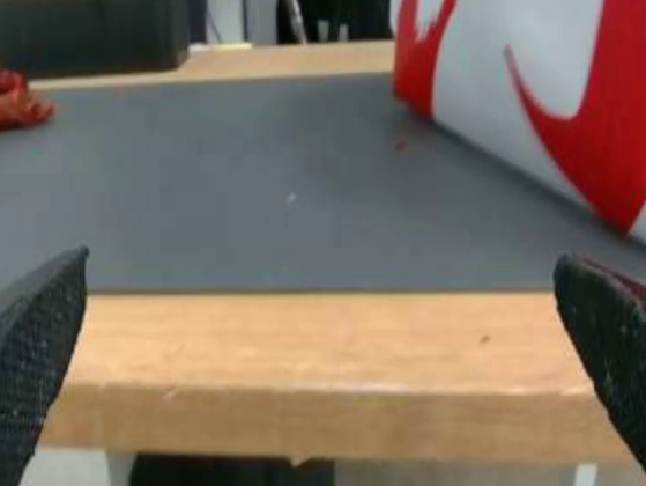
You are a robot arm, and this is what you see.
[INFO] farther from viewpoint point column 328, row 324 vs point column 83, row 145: point column 83, row 145
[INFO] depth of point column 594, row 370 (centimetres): 11.4
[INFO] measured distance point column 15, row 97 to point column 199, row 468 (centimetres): 86.7
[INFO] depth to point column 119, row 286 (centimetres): 23.8
